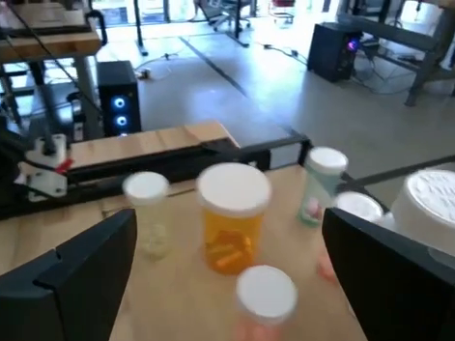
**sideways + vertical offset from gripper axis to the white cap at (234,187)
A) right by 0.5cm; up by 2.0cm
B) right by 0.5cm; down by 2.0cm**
B

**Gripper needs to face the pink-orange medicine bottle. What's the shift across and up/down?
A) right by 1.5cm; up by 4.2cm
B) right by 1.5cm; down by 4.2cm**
B

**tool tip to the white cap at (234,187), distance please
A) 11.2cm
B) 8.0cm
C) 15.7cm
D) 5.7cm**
B

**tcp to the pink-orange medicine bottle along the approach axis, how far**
1.4cm

